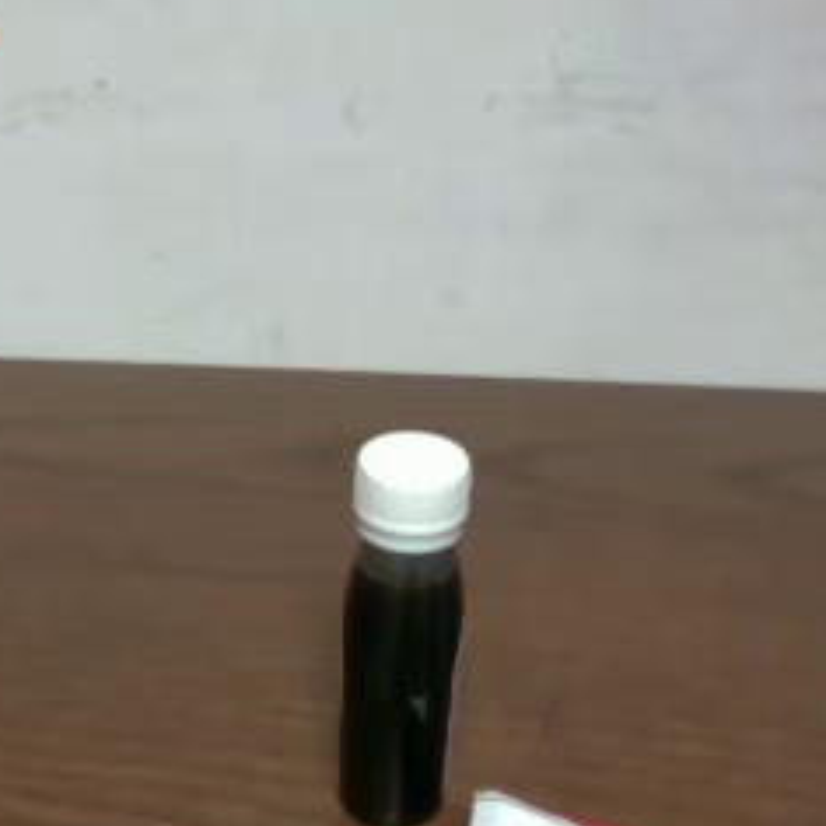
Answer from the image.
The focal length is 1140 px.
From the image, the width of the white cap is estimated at 28 mm.
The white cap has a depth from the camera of 287 mm.
